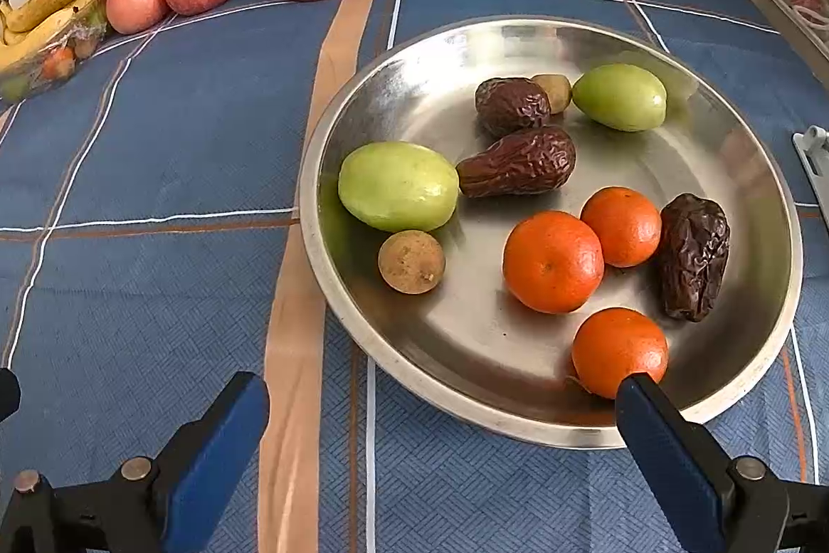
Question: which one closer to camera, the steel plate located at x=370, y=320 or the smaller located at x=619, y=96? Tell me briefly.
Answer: The steel plate is closest.

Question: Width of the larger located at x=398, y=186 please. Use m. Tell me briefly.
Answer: 0.049 m, roughly.

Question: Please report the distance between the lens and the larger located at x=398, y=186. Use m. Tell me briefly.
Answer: 0.167 m from the camera.

